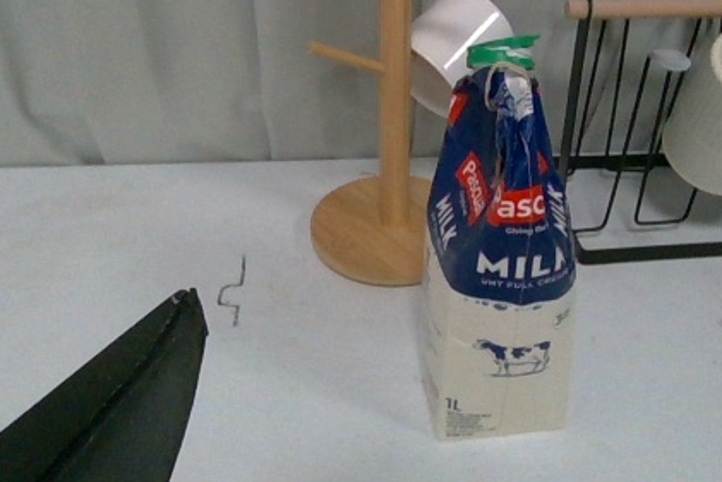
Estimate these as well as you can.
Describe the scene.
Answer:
A blue and white milk carton with a green clip on top stands on a white surface. Behind it are a wooden stand holding a white mug and a black wire rack, with a pale grey curtain at the back. A dark gripper finger reaches in from the lower left.
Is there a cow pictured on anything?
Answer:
Yes, on the carton.
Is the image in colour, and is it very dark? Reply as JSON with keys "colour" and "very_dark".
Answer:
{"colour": true, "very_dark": false}
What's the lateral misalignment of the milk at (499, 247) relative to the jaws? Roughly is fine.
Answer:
3 centimetres to the right
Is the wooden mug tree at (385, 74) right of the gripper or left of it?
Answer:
left
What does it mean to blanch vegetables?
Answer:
Boil them briefly, then cool them in ice water.
